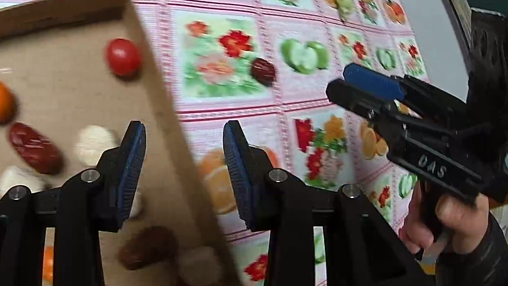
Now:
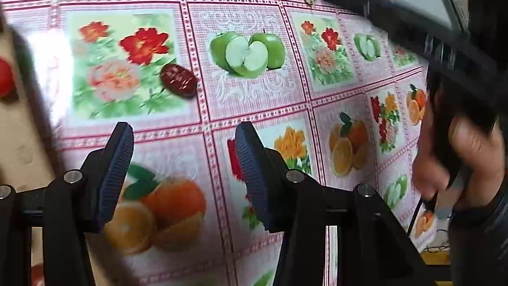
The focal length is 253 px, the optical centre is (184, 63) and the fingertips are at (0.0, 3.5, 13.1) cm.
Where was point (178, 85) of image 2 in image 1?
[265, 74]
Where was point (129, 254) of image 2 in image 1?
[220, 213]
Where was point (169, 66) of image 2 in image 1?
[258, 59]
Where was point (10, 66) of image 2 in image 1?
[136, 49]
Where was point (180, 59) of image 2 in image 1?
[260, 56]
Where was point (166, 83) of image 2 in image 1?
[253, 73]
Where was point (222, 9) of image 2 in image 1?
[285, 20]
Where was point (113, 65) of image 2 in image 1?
[215, 57]
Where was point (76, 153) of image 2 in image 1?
[189, 124]
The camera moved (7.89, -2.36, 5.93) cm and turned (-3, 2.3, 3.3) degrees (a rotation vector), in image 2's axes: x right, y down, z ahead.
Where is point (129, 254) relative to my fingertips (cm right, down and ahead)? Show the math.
Match in image 1: (220, 213)
Lens distortion: too large to triangulate
Depth ≈ 15.3 cm
Right of the camera ≈ -4.3 cm
Down from the camera ≈ 15.0 cm
From the fingertips = (right, down, depth) − fingertips = (-4.3, 15.0, 15.3) − (0.0, 3.5, 13.1) = (-4.3, 11.5, 2.2) cm
Between the fingers? no
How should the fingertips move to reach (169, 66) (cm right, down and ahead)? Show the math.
Match in image 1: (258, 59)
Lens distortion: small
Corrected for the turn = (258, 59) rotated by (3, -2.3, -3.3) degrees = (247, 42)
Shift in x = 247 − 169 = 78 px
Pixels from centre = 247 − 184 = 63 px
Depth = (focal length × move right − pixels from centre × move ahead) ÷ shift = (253 × 7.89 − 63 × 5.93) ÷ 78 = (1996.17 − 373.59) ÷ 78 = 1622.58 ÷ 78 = 20.8 cm
Right of the camera = (x − centre x) × depth ÷ focal length = (169 − 184) × 20.8 ÷ 253 = -1.2 cm
Down from the camera = (y − centre y) × depth ÷ focal length = (66 − 63) × 20.8 ÷ 253 = 0.2 cm
From the fingertips = (right, down, depth) − fingertips = (-1.2, 0.2, 20.8) − (0.0, 3.5, 13.1) = (-1.2, -3.3, 7.7) cm
Between the fingers? no
